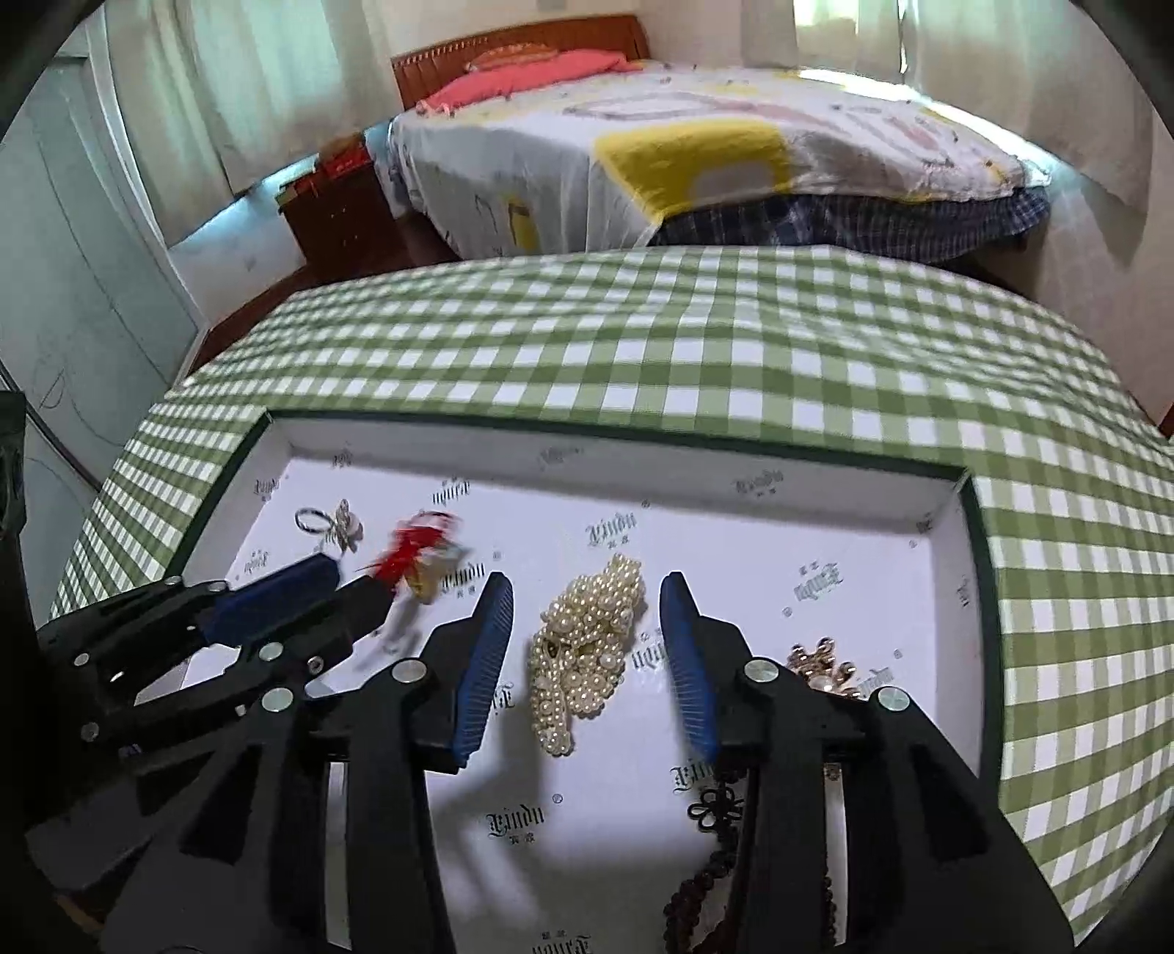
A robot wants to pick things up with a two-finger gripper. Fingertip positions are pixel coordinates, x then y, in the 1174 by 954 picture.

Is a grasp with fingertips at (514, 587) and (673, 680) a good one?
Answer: Yes

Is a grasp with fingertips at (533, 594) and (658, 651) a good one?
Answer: Yes

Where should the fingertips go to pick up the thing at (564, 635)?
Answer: [[532, 610], [653, 640]]

